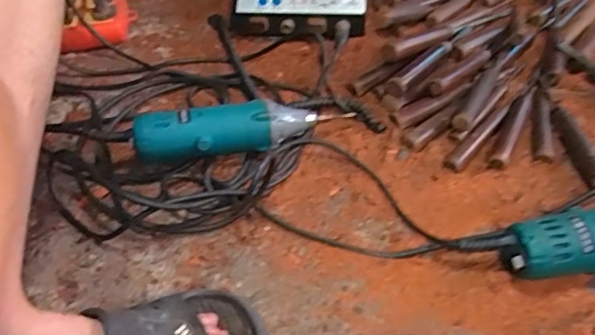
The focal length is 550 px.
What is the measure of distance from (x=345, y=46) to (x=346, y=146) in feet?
0.61

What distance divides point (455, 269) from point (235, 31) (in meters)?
0.45

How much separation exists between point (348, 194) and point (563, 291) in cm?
21.6

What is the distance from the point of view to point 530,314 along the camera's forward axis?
474mm

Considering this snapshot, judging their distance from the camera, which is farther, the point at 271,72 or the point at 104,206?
the point at 271,72

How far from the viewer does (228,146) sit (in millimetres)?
581

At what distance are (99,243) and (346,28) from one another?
0.41 m

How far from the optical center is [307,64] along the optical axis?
2.331 feet

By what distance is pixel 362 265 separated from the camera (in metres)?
0.51

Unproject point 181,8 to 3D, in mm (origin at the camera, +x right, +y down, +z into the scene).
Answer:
(-178, -244, 844)

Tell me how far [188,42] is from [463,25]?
0.38m

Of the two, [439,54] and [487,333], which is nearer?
[487,333]

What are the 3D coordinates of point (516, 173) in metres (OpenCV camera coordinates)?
(0.233, 0.006, 0.589)

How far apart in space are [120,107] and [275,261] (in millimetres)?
313

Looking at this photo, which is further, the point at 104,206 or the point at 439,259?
the point at 104,206

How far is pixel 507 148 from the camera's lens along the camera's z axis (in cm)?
60.0

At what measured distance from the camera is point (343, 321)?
47.4cm

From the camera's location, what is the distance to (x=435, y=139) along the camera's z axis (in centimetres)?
60.9

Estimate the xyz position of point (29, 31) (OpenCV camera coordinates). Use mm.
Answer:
(-196, -99, 401)

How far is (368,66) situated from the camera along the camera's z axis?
0.70 m

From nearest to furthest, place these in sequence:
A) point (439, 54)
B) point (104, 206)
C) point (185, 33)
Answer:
point (104, 206)
point (439, 54)
point (185, 33)

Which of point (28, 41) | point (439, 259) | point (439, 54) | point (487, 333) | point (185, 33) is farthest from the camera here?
point (185, 33)

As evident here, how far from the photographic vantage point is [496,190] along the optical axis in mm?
567
